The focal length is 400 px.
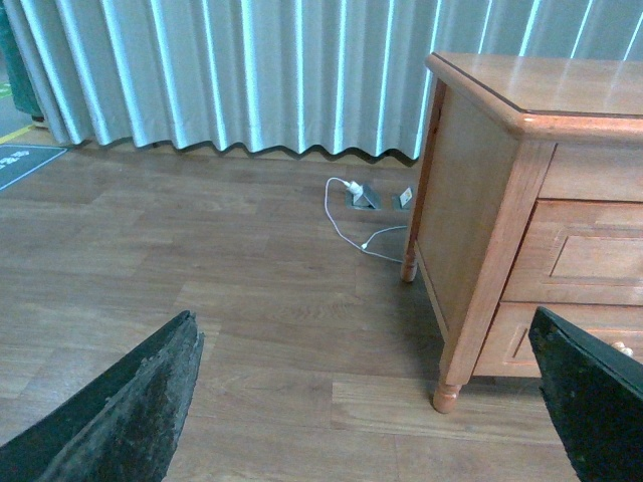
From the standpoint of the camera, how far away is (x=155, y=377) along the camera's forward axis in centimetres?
7.7

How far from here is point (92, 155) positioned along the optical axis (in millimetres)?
1687

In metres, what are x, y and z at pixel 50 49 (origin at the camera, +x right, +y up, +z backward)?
(-0.994, 0.724, -1.459)

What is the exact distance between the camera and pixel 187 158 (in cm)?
167.4

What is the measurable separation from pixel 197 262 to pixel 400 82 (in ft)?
3.36

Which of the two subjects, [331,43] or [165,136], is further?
[165,136]

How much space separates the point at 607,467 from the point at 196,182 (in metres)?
1.51

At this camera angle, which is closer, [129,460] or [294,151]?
[129,460]

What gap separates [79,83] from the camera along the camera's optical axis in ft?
5.06

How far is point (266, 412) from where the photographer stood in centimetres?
69.0

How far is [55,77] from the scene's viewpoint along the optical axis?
1.50m

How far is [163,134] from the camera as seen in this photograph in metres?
1.67

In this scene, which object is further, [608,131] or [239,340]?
[239,340]

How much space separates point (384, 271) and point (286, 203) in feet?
1.53

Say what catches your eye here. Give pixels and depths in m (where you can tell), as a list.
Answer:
- brown wood-plank floor [201,301]: 0.929 m
- thin white cord [337,229]

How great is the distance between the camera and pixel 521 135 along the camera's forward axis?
39.1 centimetres

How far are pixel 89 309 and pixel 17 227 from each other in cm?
51.2

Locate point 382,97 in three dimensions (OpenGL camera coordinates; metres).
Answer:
(0.230, 0.562, -1.509)
